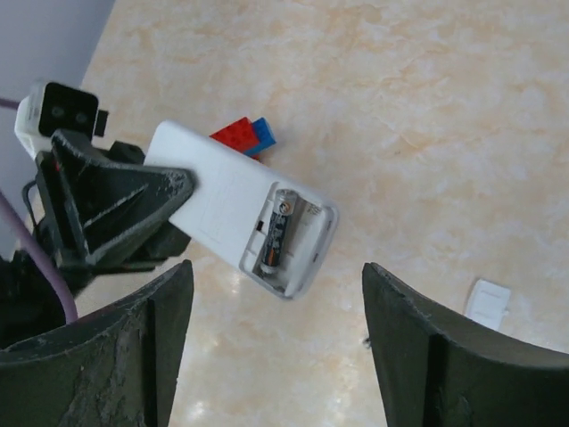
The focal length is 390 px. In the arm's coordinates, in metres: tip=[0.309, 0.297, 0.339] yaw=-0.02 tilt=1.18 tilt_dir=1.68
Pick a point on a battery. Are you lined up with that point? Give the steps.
Battery: at (285, 198)
Where the gripper would land if lowered straight down: (300, 280)
Offset right in the picture ≈ -0.003 m
Offset up in the picture ≈ 0.036 m
Picture right, in the arm's axes = (cos(yaw), sin(yaw)) = (cos(-0.02), sin(-0.02)) = (1.000, -0.020)
Picture up, in the arm's axes = (-sin(yaw), cos(yaw)) = (0.020, 1.000)
Move = offset right × picture right + offset up × picture up = -0.003 × (1.000, -0.020) + 0.036 × (0.020, 1.000) = (-0.002, 0.036) m
Goal = tip + move = (0.309, 0.297) + (-0.002, 0.036) = (0.307, 0.333) m
Length of the move = √((-0.002)² + 0.036²) = 0.036 m
Lined up (within 0.02 m)? 0.036 ≥ 0.02, so no
